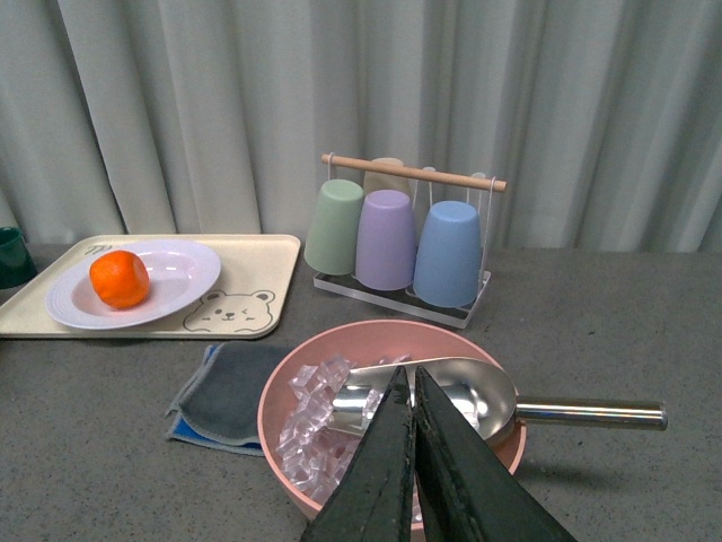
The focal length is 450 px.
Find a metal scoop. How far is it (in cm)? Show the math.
Pixel: (477, 386)
Edges: (496, 443), (501, 369)
Size in the image = √((501 − 496)² + (443 − 369)²) = 74 px
Physical size ≈ 5.6 cm
Distance = focal length × physical size ÷ size in the image = 450 × 5.6 ÷ 74 = 34.1 cm
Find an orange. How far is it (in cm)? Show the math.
Pixel: (119, 273)
Edges: (107, 253), (133, 305)
Size in the image = √((133 − 107)² + (305 − 253)²) = 58 px
Physical size ≈ 7.5 cm
Distance = focal length × physical size ÷ size in the image = 450 × 7.5 ÷ 58 = 58.2 cm
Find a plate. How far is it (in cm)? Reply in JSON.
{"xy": [184, 268], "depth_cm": 69.9}
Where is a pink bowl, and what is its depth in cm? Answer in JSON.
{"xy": [367, 341], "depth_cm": 42.7}
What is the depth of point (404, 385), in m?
0.093
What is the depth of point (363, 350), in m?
0.427
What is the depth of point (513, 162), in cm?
71.9
